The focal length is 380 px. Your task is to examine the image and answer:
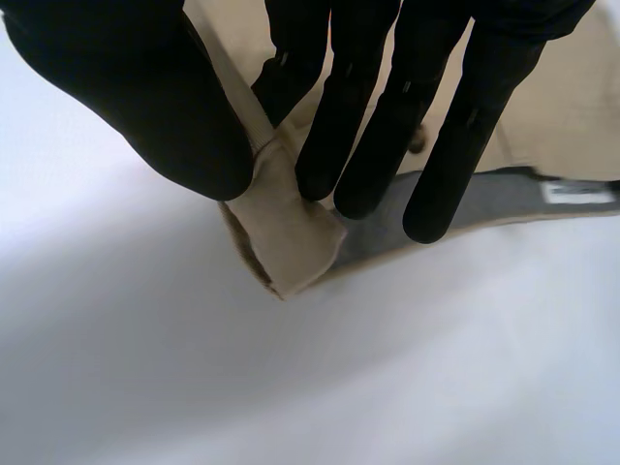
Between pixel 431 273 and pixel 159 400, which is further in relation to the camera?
pixel 431 273

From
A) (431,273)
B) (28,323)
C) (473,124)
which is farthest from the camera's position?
(431,273)

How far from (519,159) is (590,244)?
0.083 metres

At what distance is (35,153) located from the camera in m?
0.170

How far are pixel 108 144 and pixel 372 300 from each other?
14.7 cm

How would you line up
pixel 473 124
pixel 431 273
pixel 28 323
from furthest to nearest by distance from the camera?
1. pixel 431 273
2. pixel 28 323
3. pixel 473 124

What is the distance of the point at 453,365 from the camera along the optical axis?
201 mm

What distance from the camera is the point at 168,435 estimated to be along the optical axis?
0.532ft

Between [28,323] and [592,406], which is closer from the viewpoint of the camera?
[28,323]

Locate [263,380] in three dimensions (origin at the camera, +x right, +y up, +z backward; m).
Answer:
(-0.020, -0.068, -0.172)

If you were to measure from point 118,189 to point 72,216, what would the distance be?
0.90 inches

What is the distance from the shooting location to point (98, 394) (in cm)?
15.9

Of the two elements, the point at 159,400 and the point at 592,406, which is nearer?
the point at 159,400

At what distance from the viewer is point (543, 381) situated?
22.1cm

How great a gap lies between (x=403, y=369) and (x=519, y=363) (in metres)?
0.078

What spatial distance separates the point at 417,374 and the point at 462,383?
2.9cm

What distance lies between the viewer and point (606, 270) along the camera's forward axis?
26.5 centimetres

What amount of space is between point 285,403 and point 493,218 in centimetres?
16.3

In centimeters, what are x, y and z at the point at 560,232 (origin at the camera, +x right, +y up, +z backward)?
(17.2, -0.2, -25.7)

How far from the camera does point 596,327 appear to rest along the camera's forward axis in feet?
0.811

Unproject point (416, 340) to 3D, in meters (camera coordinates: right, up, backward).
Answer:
(0.057, -0.058, -0.197)

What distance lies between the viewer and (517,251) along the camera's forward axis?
0.782ft

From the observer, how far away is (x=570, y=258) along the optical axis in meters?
0.255
